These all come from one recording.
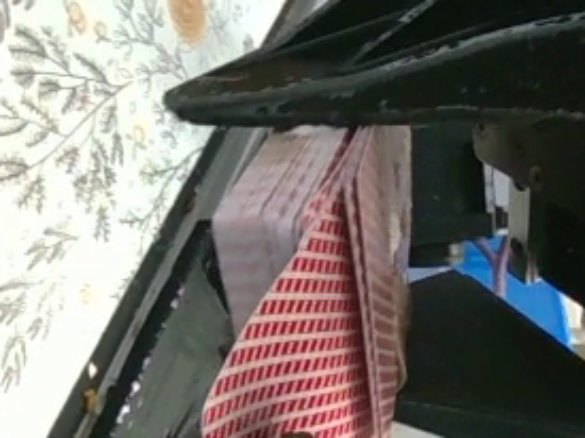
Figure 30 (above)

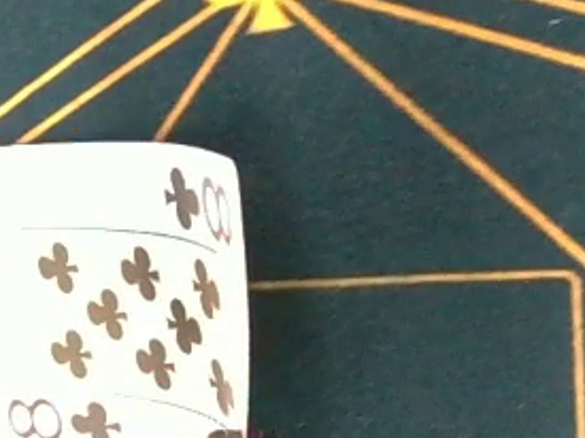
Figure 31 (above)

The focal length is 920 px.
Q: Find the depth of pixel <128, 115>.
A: approx. 16 centimetres
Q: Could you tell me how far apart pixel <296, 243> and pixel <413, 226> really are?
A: approx. 2 centimetres
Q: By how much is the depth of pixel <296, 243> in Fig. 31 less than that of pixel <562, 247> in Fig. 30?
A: 7 centimetres
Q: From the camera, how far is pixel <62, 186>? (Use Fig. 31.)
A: approx. 16 centimetres
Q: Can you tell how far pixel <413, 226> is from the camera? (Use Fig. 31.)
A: approx. 15 centimetres
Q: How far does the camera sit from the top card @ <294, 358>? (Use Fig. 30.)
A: approx. 15 centimetres
